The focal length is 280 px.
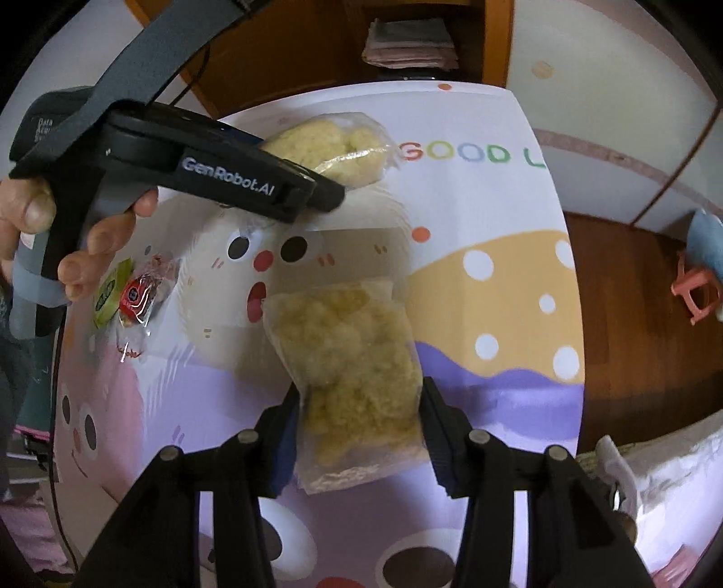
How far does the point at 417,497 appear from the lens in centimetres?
12.5

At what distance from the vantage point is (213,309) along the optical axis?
7.20 inches

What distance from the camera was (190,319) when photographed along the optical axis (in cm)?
18.6

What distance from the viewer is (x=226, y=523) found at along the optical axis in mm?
41

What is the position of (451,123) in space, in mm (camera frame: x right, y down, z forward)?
(76, -159, 185)

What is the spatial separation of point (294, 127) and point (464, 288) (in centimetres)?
17.0

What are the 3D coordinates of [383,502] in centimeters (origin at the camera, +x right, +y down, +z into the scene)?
(1.2, 10.6, 12.7)

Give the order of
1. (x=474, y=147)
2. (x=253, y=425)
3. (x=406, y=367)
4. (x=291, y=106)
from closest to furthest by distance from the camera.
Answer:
(x=406, y=367), (x=253, y=425), (x=474, y=147), (x=291, y=106)

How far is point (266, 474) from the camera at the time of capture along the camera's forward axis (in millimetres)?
64

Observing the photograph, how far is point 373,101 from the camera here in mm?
211

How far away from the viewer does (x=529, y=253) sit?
146 millimetres

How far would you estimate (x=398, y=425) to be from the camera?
3.88 inches

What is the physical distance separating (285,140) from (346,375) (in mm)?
170

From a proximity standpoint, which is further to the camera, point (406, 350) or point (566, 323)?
point (566, 323)

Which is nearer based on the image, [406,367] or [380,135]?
[406,367]

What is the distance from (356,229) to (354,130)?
0.074 meters

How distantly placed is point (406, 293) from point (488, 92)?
0.237 meters

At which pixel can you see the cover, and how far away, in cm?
[497, 281], 14.6 cm
